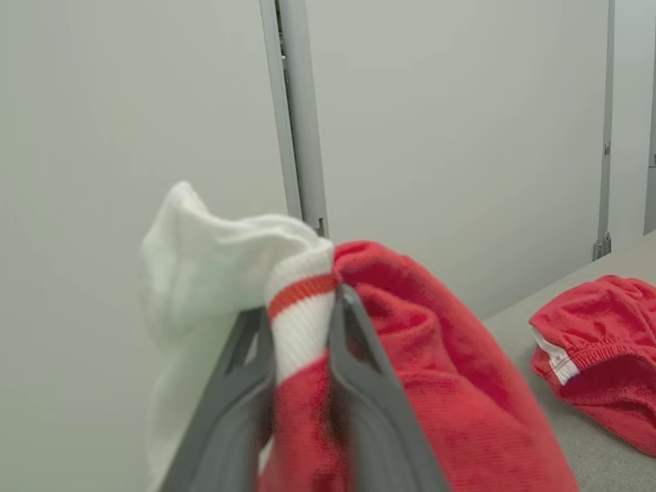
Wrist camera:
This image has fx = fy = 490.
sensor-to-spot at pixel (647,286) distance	51.9 centimetres
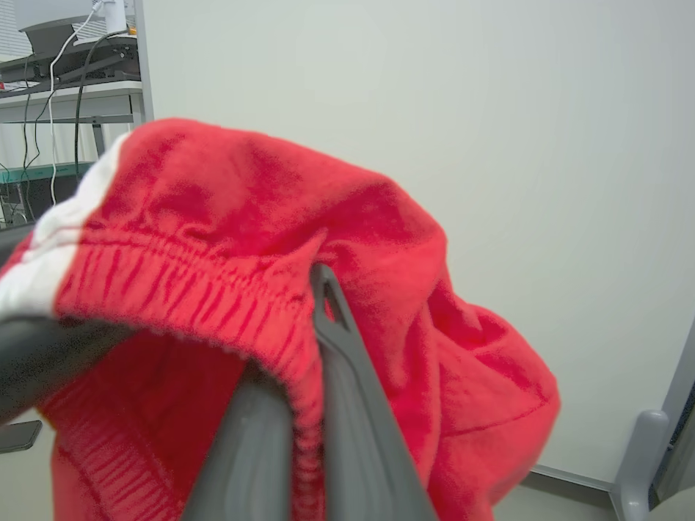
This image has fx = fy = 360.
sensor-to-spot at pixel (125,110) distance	92.7 centimetres
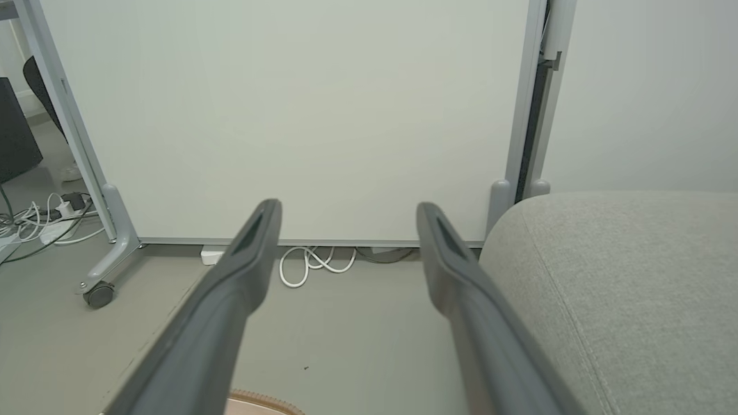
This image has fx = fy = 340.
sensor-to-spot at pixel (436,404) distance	58.5 centimetres
